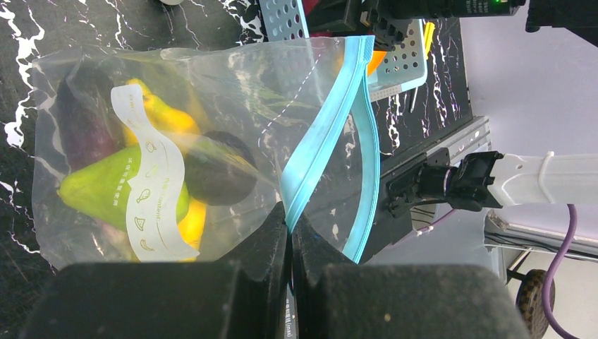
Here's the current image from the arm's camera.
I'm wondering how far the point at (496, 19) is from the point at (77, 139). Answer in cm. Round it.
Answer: 77
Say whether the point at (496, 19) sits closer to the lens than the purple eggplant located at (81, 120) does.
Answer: No
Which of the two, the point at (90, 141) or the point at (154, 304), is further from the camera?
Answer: point at (90, 141)
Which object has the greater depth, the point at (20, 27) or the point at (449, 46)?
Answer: point at (449, 46)
